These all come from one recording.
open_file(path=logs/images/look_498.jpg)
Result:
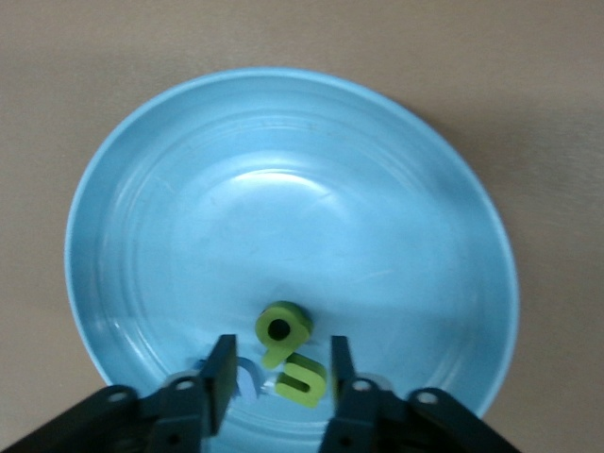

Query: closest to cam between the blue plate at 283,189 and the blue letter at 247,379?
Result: blue plate
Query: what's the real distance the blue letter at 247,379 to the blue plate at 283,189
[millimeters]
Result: 101
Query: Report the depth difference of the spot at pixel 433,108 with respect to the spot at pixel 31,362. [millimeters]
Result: -80
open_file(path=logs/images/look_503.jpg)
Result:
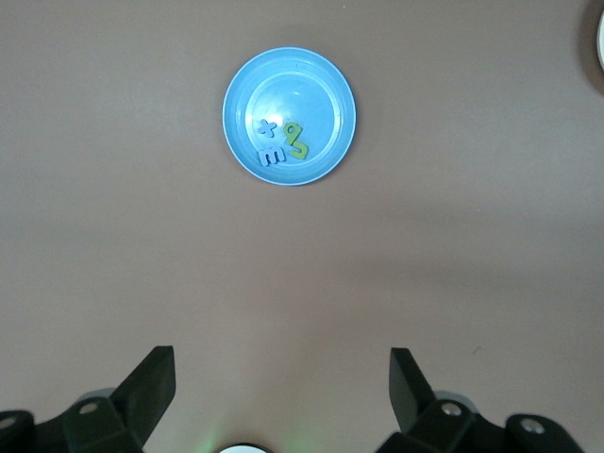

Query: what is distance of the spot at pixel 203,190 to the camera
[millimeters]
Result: 593
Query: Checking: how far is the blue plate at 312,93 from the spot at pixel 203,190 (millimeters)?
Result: 230
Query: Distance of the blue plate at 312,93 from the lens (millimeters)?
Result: 552
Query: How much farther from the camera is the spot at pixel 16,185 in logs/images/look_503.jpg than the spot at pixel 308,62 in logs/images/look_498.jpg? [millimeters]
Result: 448
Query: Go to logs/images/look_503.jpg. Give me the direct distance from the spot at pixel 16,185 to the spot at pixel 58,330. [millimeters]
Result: 263
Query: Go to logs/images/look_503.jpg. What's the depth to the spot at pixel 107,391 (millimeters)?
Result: 671
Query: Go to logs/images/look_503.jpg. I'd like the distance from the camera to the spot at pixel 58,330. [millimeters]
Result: 652
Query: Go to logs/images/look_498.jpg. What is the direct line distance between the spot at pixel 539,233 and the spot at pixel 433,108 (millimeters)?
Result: 70
